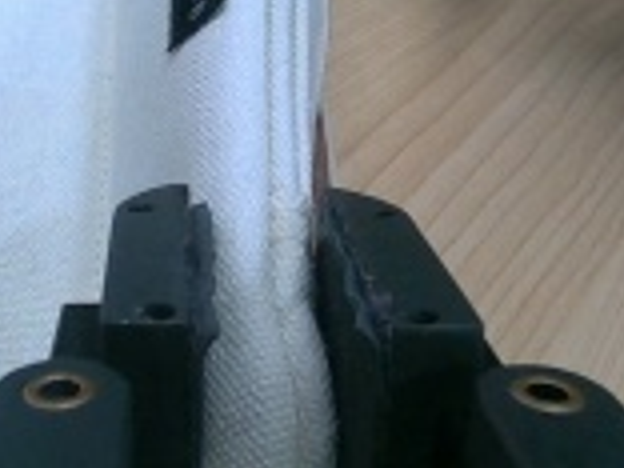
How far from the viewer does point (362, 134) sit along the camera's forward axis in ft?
0.86

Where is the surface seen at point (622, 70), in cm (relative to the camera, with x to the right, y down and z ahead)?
(11.2, -6.0, 33.9)

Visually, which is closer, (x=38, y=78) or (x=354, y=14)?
(x=38, y=78)

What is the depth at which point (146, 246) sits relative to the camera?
96mm

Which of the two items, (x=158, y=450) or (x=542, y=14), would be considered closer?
(x=158, y=450)

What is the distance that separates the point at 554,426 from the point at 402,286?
0.02 m

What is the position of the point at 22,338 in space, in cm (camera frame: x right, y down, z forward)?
(-6.0, 2.1, 17.3)

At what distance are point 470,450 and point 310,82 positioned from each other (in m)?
0.08

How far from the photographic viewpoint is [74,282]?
18.2 centimetres

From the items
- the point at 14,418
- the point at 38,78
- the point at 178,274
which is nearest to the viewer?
the point at 14,418

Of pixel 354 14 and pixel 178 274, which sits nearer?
pixel 178 274

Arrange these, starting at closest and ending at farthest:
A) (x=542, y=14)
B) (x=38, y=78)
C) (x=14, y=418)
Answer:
1. (x=14, y=418)
2. (x=38, y=78)
3. (x=542, y=14)

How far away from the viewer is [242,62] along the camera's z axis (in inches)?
5.65

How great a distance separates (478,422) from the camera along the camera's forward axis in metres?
0.08

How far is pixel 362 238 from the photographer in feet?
0.34

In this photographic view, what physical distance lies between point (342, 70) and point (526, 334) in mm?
100

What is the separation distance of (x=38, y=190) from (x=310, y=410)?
117 millimetres

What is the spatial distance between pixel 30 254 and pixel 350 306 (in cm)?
11.0

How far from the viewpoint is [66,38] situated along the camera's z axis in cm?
22.2

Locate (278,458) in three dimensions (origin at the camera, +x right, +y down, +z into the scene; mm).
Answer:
(-4, 25, 96)

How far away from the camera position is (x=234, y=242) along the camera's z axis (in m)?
0.11

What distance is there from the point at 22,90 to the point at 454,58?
0.508ft

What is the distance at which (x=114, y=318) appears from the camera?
81mm
